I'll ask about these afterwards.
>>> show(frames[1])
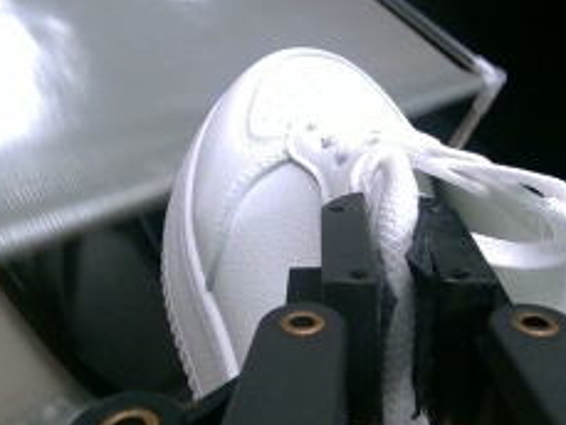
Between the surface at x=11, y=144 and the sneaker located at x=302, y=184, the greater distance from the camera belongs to the surface at x=11, y=144.
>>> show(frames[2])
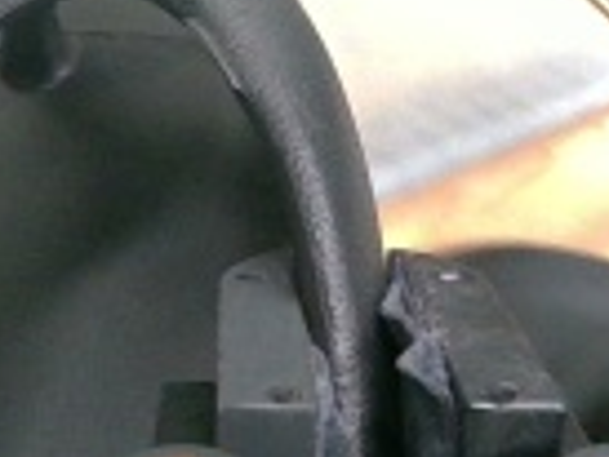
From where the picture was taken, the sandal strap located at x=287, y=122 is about 10 cm away.
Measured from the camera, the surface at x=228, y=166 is 15 cm away.
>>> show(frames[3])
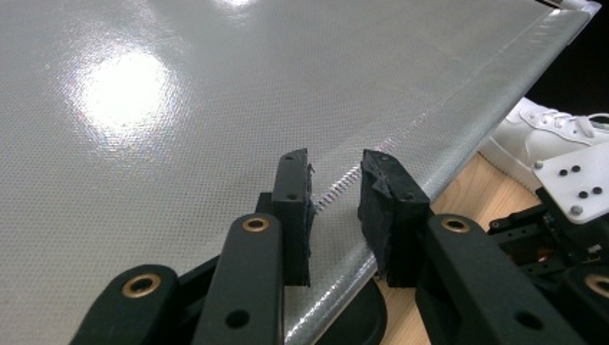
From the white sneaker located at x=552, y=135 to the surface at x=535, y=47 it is 20 cm.
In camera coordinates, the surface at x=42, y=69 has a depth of 17 cm.
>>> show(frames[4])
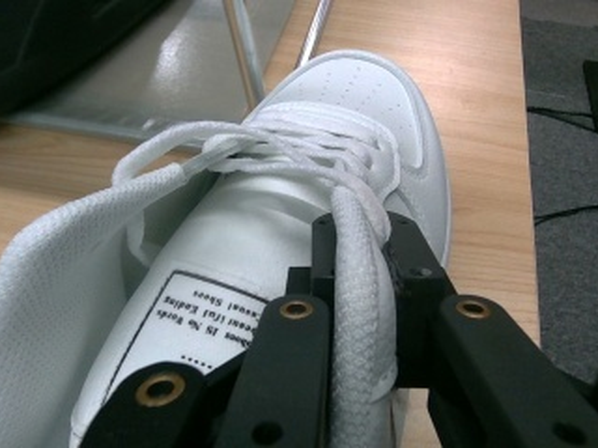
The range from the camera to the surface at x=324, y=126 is 15 cm.
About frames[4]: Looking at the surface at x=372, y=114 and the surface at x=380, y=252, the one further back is the surface at x=372, y=114.
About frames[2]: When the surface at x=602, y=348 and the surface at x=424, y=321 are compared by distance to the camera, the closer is the surface at x=424, y=321.
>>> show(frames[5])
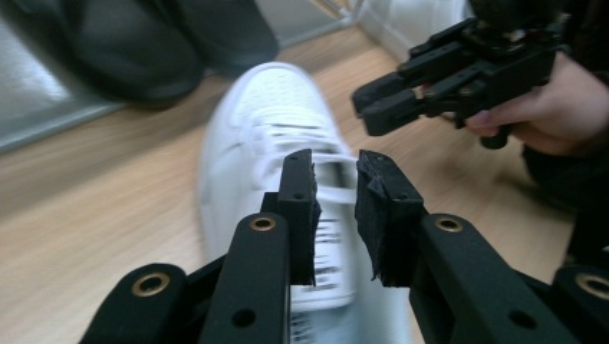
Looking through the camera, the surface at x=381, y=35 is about 42 cm away.
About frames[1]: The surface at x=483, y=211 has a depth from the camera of 13 cm.
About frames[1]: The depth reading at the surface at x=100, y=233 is 43 cm.
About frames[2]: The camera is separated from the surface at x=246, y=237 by 14 cm.
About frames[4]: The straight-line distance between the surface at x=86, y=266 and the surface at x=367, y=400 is 6 cm.
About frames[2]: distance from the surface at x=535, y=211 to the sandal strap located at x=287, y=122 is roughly 23 cm
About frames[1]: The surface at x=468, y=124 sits 45 cm from the camera.
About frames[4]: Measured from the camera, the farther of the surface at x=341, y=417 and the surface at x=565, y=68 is the surface at x=565, y=68.
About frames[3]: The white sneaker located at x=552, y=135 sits 35 cm from the camera.
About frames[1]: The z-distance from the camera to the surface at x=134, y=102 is 29 cm.
